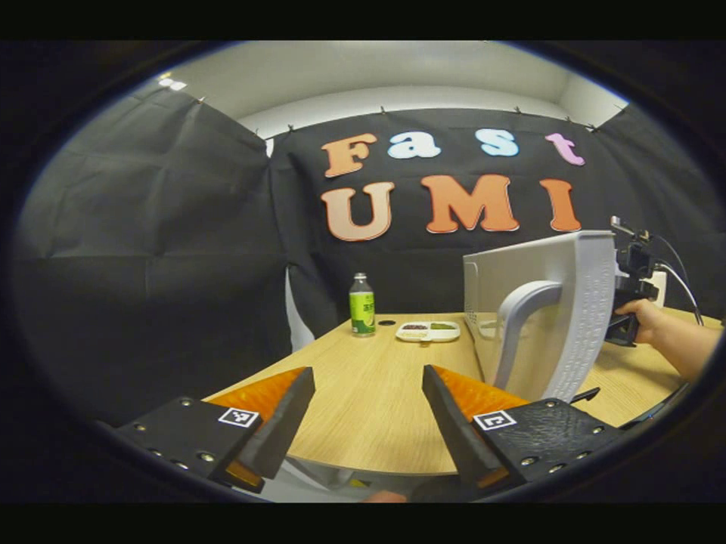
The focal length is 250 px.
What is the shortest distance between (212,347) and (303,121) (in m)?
1.751

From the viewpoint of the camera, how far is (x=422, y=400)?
0.283 metres

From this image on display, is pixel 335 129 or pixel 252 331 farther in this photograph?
pixel 335 129

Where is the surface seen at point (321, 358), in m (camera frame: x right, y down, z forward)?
(-0.087, 0.204, 0.467)

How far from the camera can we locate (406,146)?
1.019 meters

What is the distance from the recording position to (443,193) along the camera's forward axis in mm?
919

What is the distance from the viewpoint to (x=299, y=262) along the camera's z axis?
1.166 metres

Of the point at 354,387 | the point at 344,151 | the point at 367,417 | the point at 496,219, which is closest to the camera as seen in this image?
the point at 367,417

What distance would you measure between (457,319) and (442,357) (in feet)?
1.033

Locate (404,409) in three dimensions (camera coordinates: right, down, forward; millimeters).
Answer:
(54, 202, 264)

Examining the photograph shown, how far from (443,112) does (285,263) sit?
126.6 cm

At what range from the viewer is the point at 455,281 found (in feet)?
2.984

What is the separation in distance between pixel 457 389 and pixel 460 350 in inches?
16.23

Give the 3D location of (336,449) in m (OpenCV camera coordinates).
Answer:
(-0.027, 0.208, 0.183)

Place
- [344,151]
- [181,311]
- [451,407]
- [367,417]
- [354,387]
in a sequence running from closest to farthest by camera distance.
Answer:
[451,407], [367,417], [354,387], [181,311], [344,151]

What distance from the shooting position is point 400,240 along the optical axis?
981mm

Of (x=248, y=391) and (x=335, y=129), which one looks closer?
(x=248, y=391)

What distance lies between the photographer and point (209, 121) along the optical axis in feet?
2.652

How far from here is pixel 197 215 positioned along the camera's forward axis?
0.709m

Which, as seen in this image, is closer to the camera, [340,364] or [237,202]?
[340,364]

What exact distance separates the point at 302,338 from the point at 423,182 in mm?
1046

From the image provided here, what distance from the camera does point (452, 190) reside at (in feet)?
2.973

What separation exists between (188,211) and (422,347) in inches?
34.85
